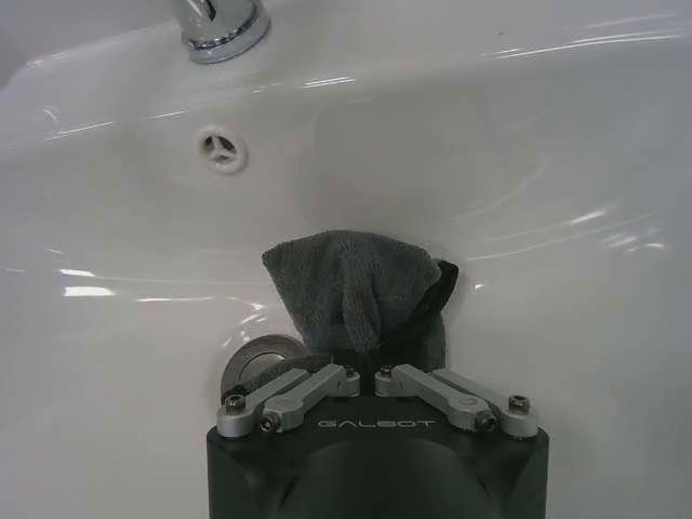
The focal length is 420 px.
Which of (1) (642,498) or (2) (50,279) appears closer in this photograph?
(1) (642,498)

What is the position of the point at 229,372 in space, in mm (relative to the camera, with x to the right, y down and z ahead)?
(-70, 71, 268)

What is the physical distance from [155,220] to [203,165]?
5.9cm

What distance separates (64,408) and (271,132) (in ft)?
0.77

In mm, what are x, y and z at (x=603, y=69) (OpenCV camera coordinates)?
(107, -78, 170)

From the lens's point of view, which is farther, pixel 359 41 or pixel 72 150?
pixel 72 150

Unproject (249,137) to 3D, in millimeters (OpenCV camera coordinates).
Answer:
(-48, -65, 224)

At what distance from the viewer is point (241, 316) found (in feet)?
0.92

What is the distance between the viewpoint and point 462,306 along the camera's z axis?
0.25 meters

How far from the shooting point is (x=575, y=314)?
8.97 inches

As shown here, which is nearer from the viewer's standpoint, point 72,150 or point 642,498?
point 642,498

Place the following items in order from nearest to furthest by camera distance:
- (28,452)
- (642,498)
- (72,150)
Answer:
(642,498)
(72,150)
(28,452)

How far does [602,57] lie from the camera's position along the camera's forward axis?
0.554 ft

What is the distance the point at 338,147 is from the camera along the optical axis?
219mm

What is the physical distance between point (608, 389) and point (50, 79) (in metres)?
0.38

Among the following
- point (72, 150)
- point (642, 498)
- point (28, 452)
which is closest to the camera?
point (642, 498)

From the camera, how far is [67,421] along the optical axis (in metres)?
0.28

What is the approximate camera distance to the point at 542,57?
17.5cm

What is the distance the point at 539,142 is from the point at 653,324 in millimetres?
114

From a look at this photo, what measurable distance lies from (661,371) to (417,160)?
6.39 inches

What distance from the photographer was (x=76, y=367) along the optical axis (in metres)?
0.29

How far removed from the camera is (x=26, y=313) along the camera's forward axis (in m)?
0.30

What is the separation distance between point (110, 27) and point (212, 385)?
0.774ft
